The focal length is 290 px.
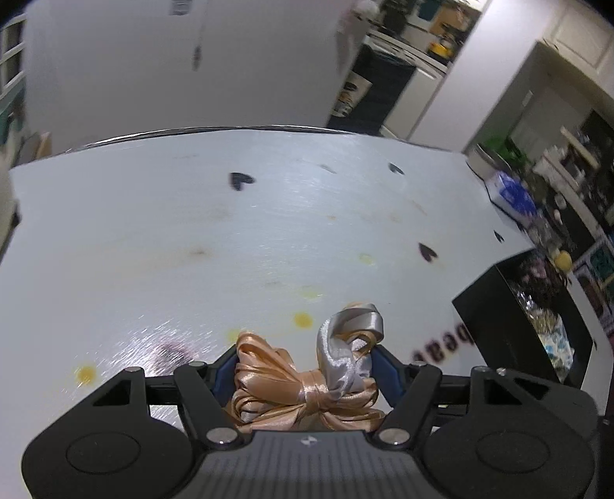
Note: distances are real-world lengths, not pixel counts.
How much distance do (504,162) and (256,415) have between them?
0.79 metres

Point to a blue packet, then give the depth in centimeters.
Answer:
(511, 196), 50.4 centimeters

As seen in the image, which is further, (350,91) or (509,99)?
(509,99)

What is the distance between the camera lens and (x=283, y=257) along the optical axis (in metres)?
0.25

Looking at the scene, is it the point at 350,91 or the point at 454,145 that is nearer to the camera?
the point at 350,91

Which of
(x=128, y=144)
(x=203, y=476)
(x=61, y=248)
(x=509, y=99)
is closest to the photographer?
(x=203, y=476)

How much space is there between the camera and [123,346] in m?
0.16

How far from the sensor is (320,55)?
0.89 meters

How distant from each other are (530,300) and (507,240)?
194 millimetres

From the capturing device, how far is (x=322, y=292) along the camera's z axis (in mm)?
239

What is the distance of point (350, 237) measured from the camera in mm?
296

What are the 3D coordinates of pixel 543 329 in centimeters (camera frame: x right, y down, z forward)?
(30.8, 9.2, 27.7)

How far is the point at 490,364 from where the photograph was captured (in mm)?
244

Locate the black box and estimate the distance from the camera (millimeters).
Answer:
[516, 325], 218 millimeters

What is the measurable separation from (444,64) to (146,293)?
7.440 feet

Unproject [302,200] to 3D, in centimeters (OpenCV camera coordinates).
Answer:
(-0.5, -5.3, 30.8)

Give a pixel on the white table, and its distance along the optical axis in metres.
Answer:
[230,240], 0.242 metres

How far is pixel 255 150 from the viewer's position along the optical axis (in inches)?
13.53

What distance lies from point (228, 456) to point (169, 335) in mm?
149

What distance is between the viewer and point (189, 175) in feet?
0.92
